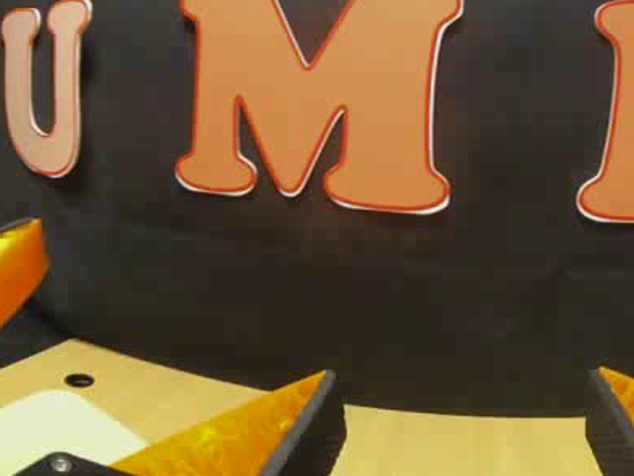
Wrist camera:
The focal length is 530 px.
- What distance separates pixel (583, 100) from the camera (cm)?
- Its depth is about 51.8 centimetres.
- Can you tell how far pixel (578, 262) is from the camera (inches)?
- Somewhere near 22.9 inches.
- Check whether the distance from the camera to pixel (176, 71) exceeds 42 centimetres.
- yes
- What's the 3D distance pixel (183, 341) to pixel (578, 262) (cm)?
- 57.9 centimetres or so.
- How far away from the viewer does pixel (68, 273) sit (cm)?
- Around 82.5 centimetres.
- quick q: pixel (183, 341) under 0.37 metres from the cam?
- no
